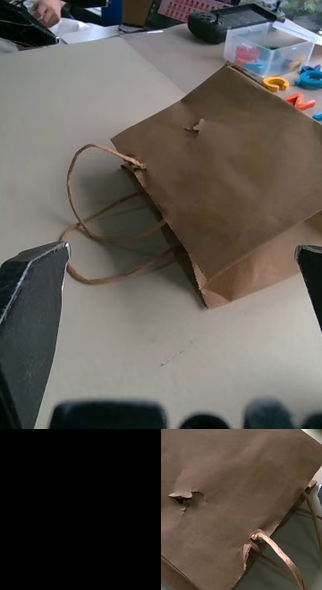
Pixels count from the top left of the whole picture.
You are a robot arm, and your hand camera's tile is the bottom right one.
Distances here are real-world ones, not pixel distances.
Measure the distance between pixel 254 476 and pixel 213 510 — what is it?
2.01 inches

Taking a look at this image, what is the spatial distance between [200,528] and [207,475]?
0.050 meters

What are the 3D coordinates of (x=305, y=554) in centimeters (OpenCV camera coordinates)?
(5.9, 4.2, 27.0)

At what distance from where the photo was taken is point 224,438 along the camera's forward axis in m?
0.256

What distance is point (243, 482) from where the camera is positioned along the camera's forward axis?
240 mm

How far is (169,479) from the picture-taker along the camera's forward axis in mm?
224

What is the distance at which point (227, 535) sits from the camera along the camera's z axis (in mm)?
215

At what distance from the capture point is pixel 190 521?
21.3 cm

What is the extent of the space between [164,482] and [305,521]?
0.153 meters

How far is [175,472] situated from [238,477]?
5.5cm

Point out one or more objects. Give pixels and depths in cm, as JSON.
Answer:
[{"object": "bag", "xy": [213, 486], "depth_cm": 23.0}]

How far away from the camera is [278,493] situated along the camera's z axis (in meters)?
0.244

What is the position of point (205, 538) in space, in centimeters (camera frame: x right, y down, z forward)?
(-2.8, 2.3, 20.9)

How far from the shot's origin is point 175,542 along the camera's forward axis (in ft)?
0.660

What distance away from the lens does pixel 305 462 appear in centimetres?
26.7
